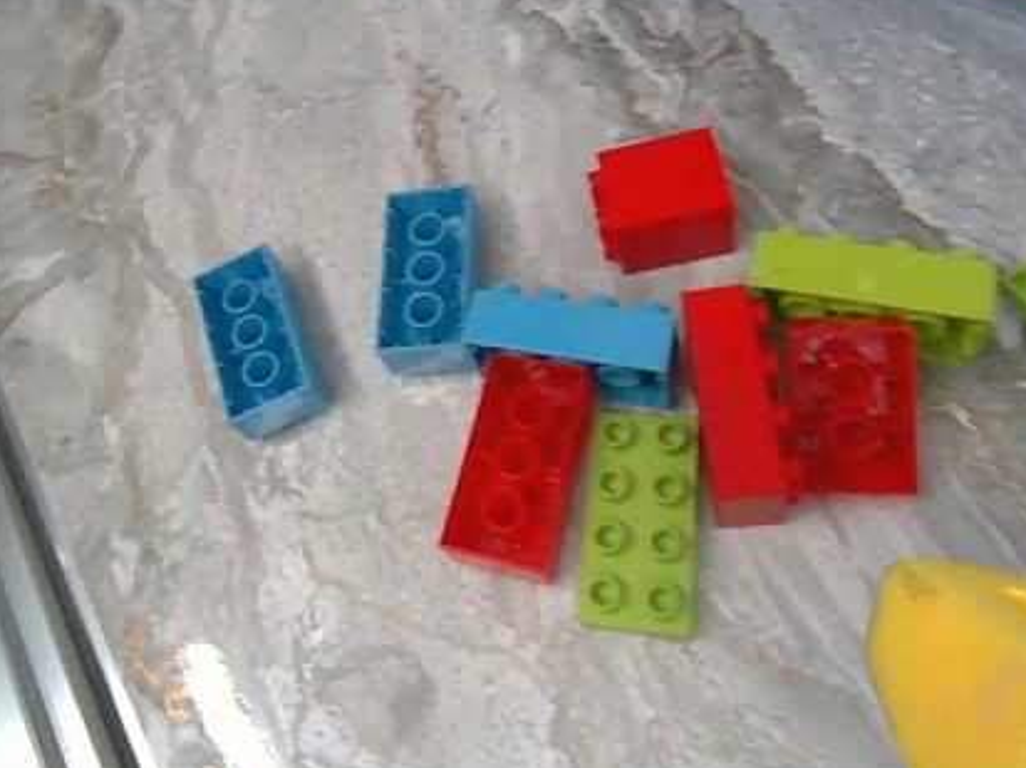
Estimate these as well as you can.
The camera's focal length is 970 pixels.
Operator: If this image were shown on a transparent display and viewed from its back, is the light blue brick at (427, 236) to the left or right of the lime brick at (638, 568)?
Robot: right
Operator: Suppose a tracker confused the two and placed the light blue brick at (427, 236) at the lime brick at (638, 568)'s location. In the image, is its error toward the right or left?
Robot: right
